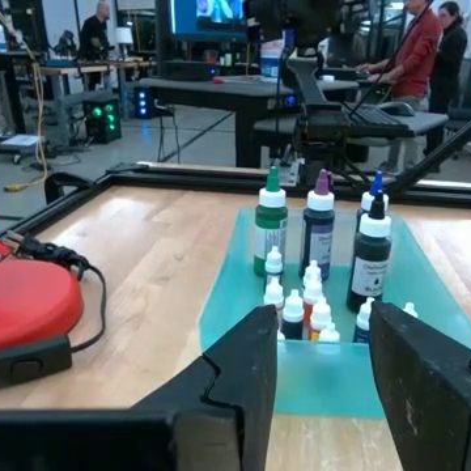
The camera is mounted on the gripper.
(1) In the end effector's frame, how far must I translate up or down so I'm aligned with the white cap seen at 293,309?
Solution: down by 121 millimetres
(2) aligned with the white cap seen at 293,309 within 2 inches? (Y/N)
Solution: N
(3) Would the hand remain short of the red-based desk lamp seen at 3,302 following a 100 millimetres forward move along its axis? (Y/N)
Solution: Y
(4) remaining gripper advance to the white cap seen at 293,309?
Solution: 219 millimetres
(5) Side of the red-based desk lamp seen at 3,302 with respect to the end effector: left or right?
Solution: left
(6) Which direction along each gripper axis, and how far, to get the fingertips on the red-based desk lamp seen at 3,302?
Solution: left by 251 millimetres, down by 120 millimetres and forward by 226 millimetres
